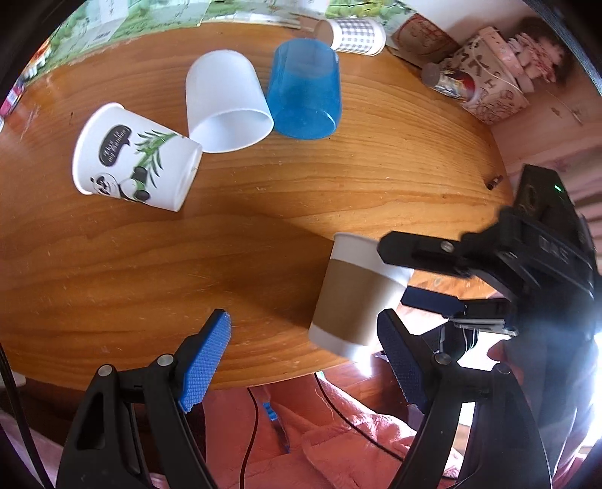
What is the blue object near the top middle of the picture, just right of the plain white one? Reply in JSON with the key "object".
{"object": "cup"}
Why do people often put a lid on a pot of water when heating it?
A lid traps heat, so the water comes to a boil faster.
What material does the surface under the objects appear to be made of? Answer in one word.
Wood
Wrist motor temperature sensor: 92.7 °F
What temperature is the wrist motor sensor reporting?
92.7 °F
For this image, determine the depth of the can at pixel (451,81). [millimetres]
267
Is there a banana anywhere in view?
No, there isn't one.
